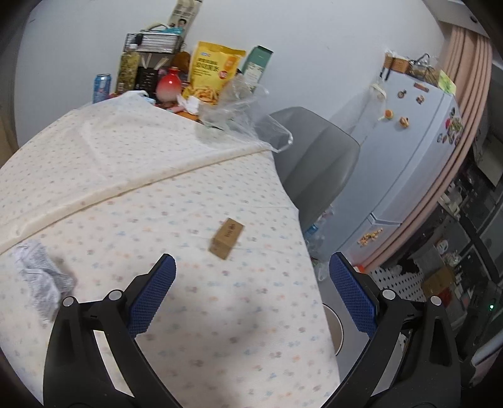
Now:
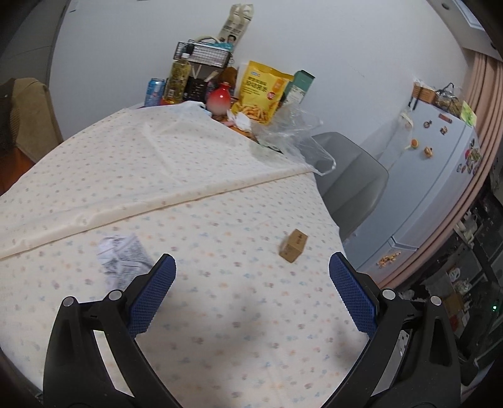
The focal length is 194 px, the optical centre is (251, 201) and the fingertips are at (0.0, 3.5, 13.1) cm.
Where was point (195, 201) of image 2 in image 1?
[117, 197]
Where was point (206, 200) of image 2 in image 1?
[131, 194]
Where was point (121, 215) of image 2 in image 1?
[47, 221]
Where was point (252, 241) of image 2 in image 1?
[176, 236]
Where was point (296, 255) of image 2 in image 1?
[227, 250]
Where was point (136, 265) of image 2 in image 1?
[39, 272]
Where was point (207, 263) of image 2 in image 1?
[122, 266]
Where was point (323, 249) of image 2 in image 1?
[272, 239]
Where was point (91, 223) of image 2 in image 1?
[23, 233]
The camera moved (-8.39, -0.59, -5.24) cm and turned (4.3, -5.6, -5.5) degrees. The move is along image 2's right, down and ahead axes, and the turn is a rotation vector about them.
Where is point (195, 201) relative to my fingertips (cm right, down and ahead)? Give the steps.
In image 1: (117, 197)
Lens distortion: too large to triangulate
Estimated depth ≈ 31.7 cm
Right of the camera ≈ -9.5 cm
Down from the camera ≈ 0.1 cm
From the fingertips = (right, down, depth) − fingertips = (-9.5, 0.1, 31.7) − (0.0, 3.5, 13.1) = (-9.5, -3.4, 18.6) cm
If I closed now, would that point be between the fingertips? no
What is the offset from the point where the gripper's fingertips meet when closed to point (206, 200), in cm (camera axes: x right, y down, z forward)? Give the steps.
In image 1: (131, 194)
Lens distortion: too large to triangulate
Estimated depth ≈ 33.4 cm
Right of the camera = (x − centre x) × depth ÷ focal length = (206 − 251) × 33.4 ÷ 194 = -7.7 cm
Down from the camera = (y − centre y) × depth ÷ focal length = (200 − 201) × 33.4 ÷ 194 = -0.2 cm
From the fingertips = (right, down, depth) − fingertips = (-7.7, -0.2, 33.4) − (0.0, 3.5, 13.1) = (-7.7, -3.7, 20.3) cm
If I closed now, would that point be between the fingertips? no
